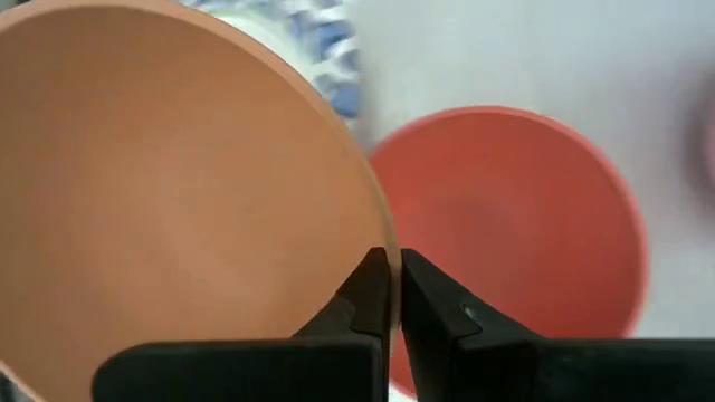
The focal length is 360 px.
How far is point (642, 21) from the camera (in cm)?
22.8
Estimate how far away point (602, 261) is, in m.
0.187
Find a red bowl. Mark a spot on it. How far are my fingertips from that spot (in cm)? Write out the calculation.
Where the fingertips would meet: pixel (394, 267), depth: about 11.0 cm
Red bowl: pixel (513, 223), depth: about 21.6 cm
Ahead = object depth - fingertip depth = 21.6 - 11.0 = 10.6 cm
Right of the fingertips: about 8.1 cm
Down from the fingertips: about -0.7 cm
Distance = sqrt(ahead^2 + right^2 + down^2) = sqrt(10.6^2 + 8.1^2 + (-0.7)^2) = 13.4 cm
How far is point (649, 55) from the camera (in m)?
0.227
